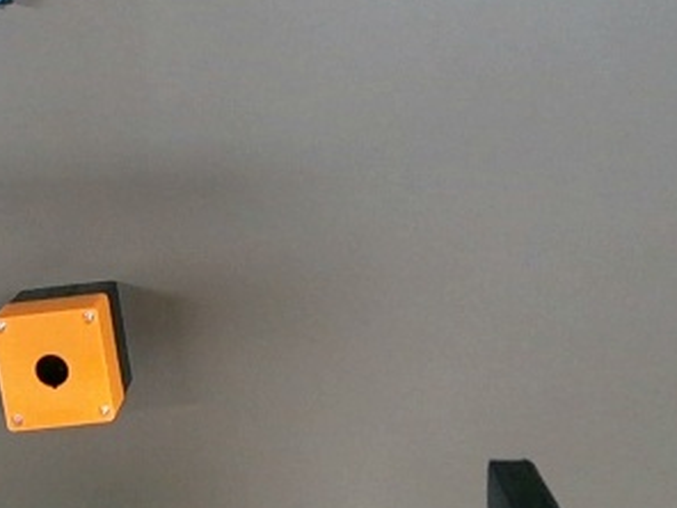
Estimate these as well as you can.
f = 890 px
Query: i need the depth for the surface at column 371, row 120
Result: ~24 in.
Query: The surface at column 14, row 360 or the surface at column 120, row 486, farther from camera?
Result: The surface at column 120, row 486.
Query: Depth to the surface at column 108, row 463, please.
Result: ~26 in.
Query: Camera distance of the surface at column 293, row 502?
Result: ~26 in.
Query: Measure the straight-line distance from the surface at column 371, row 120 to the surface at column 108, row 463.
Result: ~12 in.
Query: Tell me how far into the scene the surface at column 195, row 456 sits, measured from the camera.
Result: ~26 in.
Query: depth from camera for the surface at column 259, row 275
Result: ~25 in.
